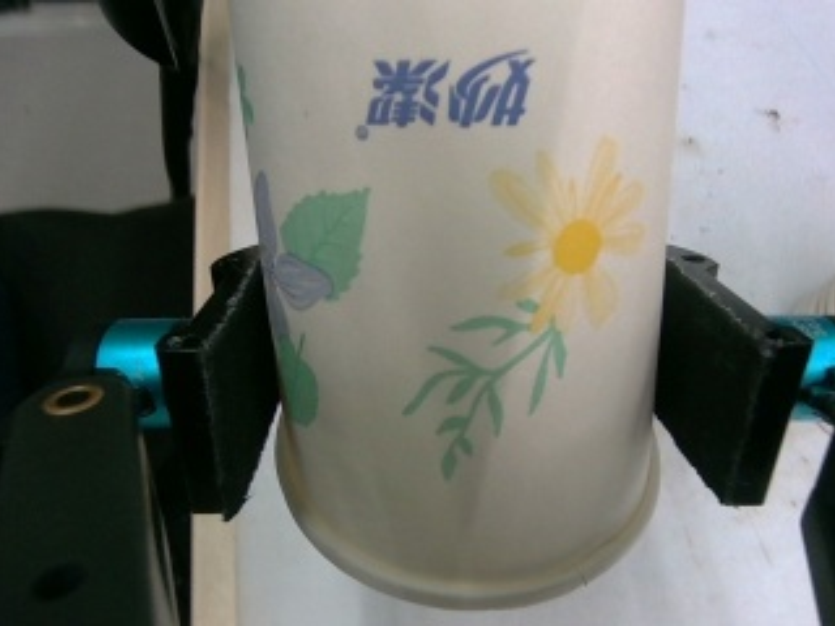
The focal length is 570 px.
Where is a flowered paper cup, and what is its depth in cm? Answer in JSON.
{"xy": [460, 123], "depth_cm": 6.4}
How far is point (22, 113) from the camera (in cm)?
110.8
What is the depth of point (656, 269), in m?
0.082
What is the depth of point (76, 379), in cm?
7.5
